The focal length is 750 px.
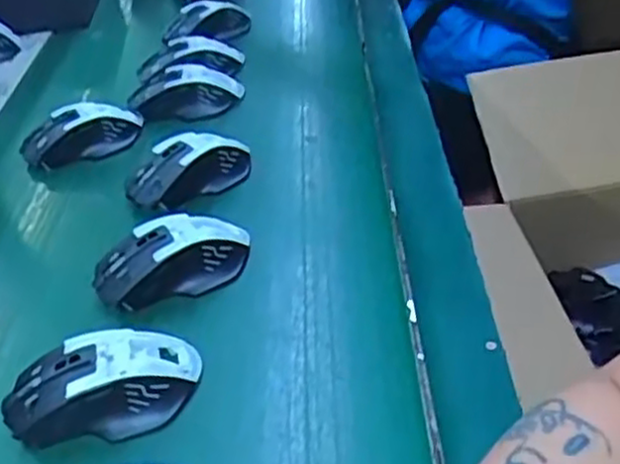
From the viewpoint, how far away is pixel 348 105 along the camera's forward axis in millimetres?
735

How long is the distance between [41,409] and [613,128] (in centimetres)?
86.7

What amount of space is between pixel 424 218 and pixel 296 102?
248 mm

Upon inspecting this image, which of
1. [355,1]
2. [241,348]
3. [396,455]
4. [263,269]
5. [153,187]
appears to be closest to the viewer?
[396,455]

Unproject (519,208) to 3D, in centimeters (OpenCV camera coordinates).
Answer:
(22.6, -2.6, 80.2)

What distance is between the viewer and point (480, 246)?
696 millimetres

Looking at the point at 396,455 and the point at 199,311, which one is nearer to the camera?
the point at 396,455

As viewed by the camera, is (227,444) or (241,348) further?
(241,348)

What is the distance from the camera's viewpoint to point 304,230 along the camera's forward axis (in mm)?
588

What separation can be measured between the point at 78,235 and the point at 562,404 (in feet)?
1.674

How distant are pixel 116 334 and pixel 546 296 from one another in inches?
15.76

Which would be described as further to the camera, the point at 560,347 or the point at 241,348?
the point at 560,347

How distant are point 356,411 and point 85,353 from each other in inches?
6.53

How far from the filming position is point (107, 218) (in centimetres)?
71.0

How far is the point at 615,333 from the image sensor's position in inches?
30.62

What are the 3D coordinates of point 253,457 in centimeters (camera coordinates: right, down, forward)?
(-3.2, 12.7, 42.5)

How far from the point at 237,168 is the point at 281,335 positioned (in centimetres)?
20.3

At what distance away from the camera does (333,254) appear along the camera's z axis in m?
0.556

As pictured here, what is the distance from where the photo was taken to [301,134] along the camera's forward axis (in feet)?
2.292

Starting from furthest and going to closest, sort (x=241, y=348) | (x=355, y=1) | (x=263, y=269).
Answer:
(x=355, y=1) > (x=263, y=269) > (x=241, y=348)

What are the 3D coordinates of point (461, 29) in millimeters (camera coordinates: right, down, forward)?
(200, -269, 985)

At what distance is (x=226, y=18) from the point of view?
0.866 m

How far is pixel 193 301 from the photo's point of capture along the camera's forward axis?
53.1 centimetres
